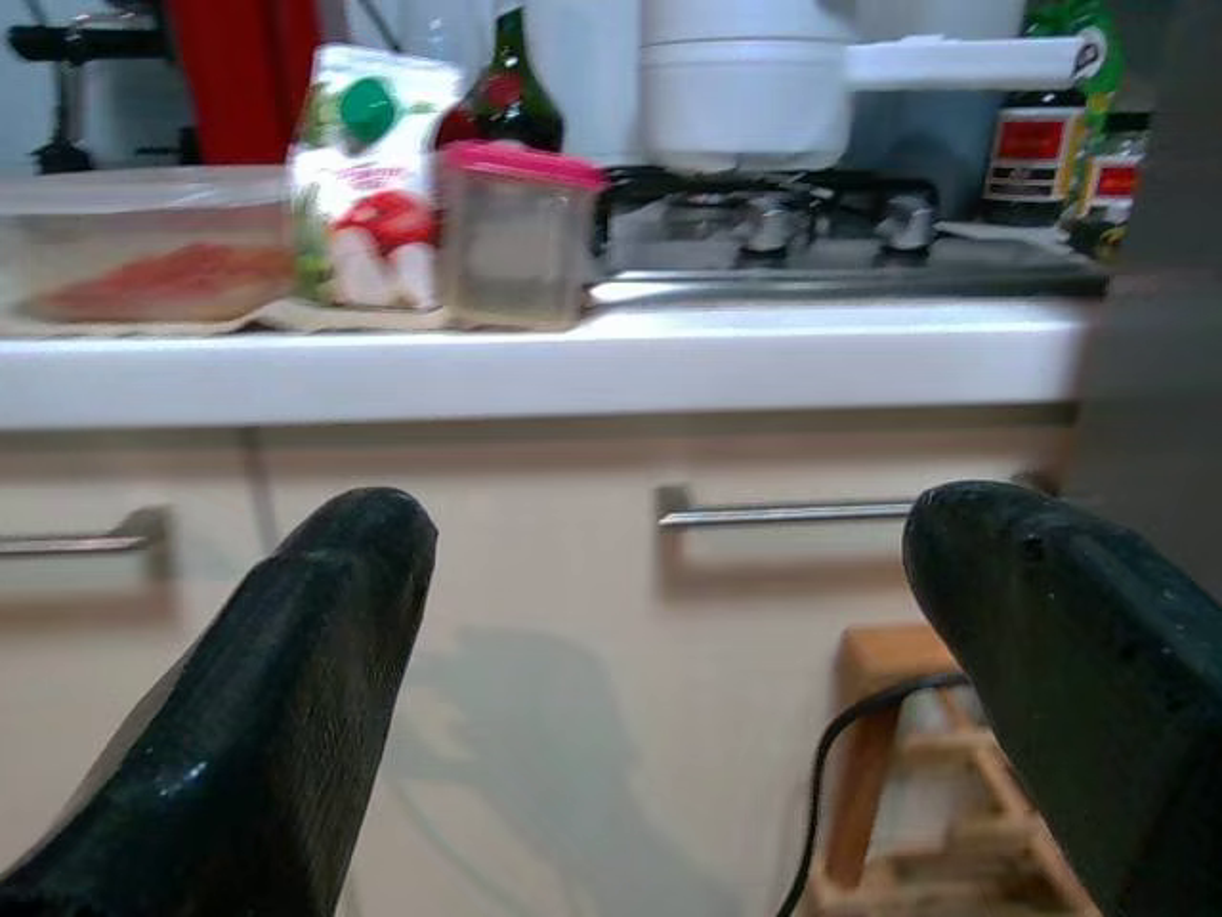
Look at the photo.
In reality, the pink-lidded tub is 0.063 m wide.
